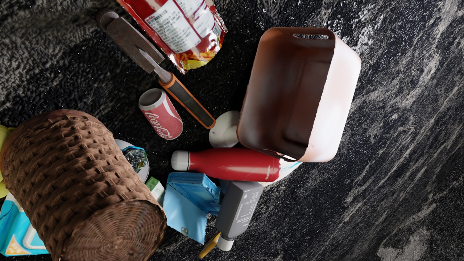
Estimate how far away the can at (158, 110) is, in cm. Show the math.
Edges: (145, 91), (177, 137)
True span across the line of sight: about 10.5 cm
Apparent span = sqrt((177 - 145)^2 + (137 - 91)^2) = 56 px
Focal length: about 330 px
Depth = focal length * true span / apparent span = 330 * 10.5 / 56 = 61.9 cm
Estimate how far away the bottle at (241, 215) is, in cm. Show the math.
Edges: (248, 181), (220, 249)
True span across the line of sight: about 17.1 cm
Apparent span = sqrt((248 - 220)^2 + (249 - 181)^2) = 74 px
Depth = focal length * true span / apparent span = 330 * 17.1 / 74 = 76.3 cm
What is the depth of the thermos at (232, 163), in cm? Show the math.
Edges: (170, 160), (280, 166)
True span across the line of sight: about 24.2 cm
Apparent span = sqrt((280 - 170)^2 + (166 - 160)^2) = 110 px
Depth = focal length * true span / apparent span = 330 * 24.2 / 110 = 72.6 cm
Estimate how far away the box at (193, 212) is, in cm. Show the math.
Edges: (200, 173), (200, 243)
True span across the line of sight: about 16.2 cm
Apparent span = 243 - 173 = 70 px
Depth = focal length * true span / apparent span = 330 * 16.2 / 70 = 76.4 cm
